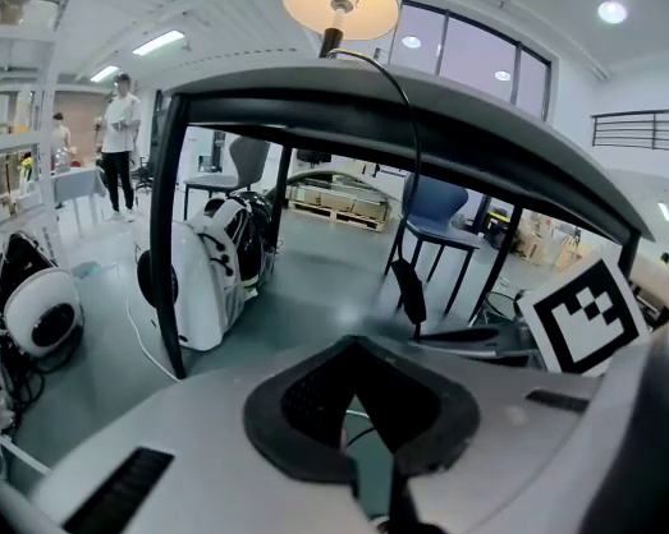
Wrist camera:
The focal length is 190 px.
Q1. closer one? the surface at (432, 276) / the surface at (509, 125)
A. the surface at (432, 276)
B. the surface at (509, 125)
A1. B

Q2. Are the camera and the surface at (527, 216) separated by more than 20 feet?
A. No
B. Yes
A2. A

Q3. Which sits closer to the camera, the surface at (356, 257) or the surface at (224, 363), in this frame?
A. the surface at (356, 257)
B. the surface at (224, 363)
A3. B

